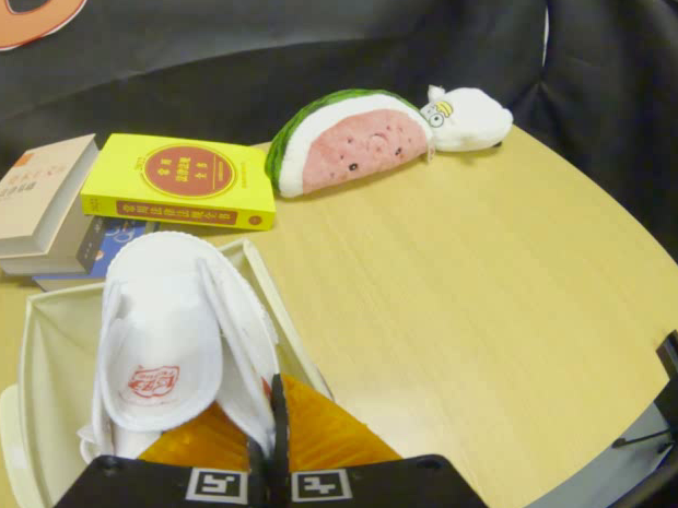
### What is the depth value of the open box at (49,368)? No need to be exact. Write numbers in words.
eight inches

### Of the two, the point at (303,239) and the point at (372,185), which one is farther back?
the point at (372,185)

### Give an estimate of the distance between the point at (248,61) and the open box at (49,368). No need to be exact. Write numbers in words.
twenty-seven inches

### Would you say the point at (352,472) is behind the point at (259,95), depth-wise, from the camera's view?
no

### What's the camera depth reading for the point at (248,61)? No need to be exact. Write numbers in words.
twenty-three inches

